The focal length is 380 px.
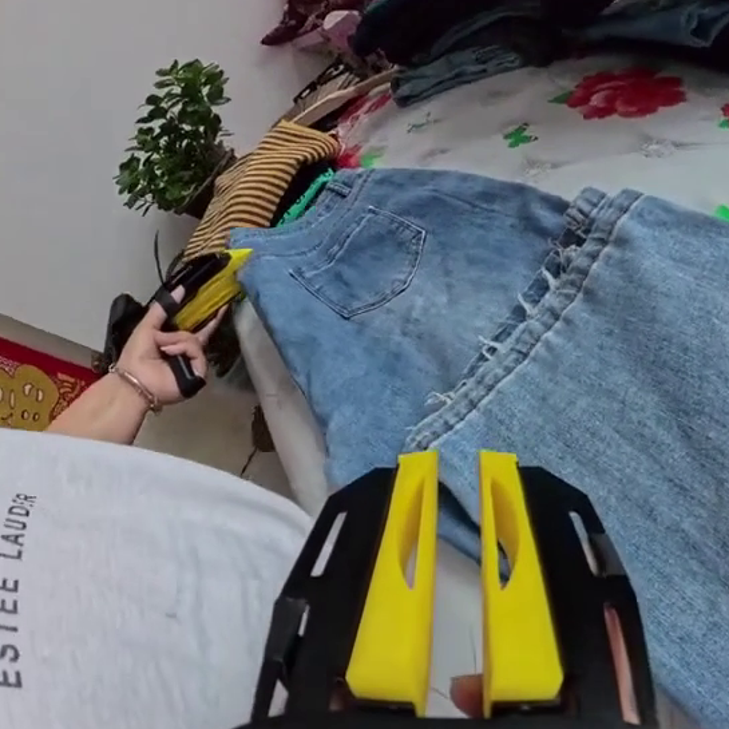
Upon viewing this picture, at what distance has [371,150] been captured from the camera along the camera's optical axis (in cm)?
74.1

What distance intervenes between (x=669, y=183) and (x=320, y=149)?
0.65m

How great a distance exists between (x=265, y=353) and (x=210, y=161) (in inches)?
30.06

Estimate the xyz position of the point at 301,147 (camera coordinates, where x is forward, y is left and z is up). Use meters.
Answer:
(0.723, 0.138, 0.439)

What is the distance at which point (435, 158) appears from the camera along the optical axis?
556mm

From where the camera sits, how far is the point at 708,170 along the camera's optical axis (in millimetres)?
239

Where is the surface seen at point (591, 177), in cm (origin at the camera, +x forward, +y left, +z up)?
(33.0, -21.9, 20.9)

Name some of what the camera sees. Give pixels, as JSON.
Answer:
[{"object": "back pocket", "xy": [368, 258]}]

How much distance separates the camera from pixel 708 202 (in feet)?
0.75

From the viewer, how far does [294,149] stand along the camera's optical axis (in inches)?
28.43

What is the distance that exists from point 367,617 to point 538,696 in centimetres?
3.6

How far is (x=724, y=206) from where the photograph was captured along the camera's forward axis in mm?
217

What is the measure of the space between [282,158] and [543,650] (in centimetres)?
83.6

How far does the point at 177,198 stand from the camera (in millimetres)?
1015

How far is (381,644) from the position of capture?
0.184 ft
